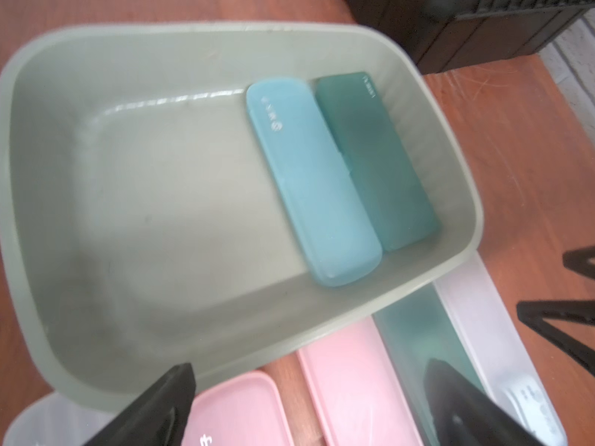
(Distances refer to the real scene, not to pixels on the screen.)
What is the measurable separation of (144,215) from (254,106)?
0.460 ft

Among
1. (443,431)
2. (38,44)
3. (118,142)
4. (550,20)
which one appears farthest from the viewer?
(550,20)

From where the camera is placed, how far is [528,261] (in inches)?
11.86

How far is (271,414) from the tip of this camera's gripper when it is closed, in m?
0.131

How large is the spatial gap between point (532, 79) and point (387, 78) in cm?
36.2

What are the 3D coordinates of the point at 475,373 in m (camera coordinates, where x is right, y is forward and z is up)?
(0.172, 0.227, -0.136)

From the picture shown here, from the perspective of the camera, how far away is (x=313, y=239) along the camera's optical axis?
0.230m

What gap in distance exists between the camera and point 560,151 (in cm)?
38.7

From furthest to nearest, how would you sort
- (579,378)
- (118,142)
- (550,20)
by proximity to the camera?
(550,20)
(579,378)
(118,142)

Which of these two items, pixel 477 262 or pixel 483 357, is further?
pixel 477 262

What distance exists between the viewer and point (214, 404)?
0.184 meters

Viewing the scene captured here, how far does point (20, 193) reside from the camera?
16.0 centimetres

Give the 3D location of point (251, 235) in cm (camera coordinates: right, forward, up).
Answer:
(-4.2, 23.4, -1.1)

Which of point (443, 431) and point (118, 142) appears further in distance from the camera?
point (118, 142)

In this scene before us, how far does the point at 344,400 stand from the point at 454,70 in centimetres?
45.8

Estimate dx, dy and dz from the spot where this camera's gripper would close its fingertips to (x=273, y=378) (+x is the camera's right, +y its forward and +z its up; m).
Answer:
(-0.026, 0.111, -0.067)

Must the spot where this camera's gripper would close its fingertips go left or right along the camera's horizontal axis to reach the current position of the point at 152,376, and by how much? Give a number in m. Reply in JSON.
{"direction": "left", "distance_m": 0.097}

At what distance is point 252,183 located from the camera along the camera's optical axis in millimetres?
250

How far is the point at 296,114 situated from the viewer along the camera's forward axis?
266mm

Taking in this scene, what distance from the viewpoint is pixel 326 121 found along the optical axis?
0.896ft

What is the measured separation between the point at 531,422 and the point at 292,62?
0.427 meters

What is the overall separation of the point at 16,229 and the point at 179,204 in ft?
0.320

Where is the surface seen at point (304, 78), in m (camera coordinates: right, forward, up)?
(0.009, 0.289, 0.154)

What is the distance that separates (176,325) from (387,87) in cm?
31.3

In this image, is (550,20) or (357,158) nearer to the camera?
(357,158)

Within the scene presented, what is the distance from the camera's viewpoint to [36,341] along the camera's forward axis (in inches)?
5.36

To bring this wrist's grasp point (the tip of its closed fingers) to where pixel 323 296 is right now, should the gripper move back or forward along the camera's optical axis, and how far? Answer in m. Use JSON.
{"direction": "forward", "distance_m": 0.124}
